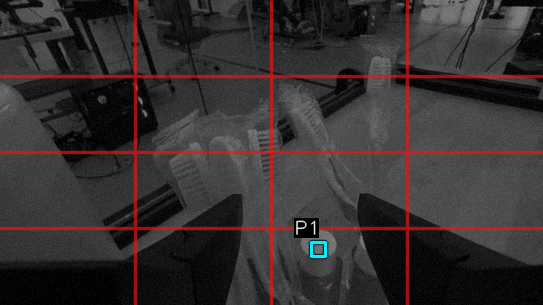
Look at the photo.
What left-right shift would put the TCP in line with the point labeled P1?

right by 1.7cm

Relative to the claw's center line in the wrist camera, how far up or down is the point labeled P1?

down by 5.4cm

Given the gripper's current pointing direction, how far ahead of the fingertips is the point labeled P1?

3.9cm

